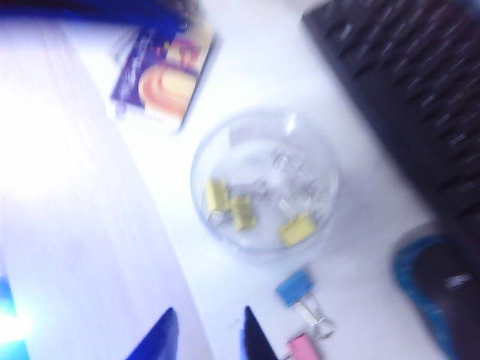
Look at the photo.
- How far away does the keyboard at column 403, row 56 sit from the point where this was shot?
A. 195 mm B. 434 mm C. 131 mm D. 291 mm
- D. 291 mm
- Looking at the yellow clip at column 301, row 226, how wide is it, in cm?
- 1.8 cm
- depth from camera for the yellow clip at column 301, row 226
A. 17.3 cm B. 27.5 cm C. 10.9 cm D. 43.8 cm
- B. 27.5 cm
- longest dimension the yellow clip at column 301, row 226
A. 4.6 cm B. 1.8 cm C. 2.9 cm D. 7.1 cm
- C. 2.9 cm
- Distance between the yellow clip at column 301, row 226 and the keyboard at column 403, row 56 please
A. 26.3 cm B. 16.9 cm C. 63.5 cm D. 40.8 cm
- B. 16.9 cm
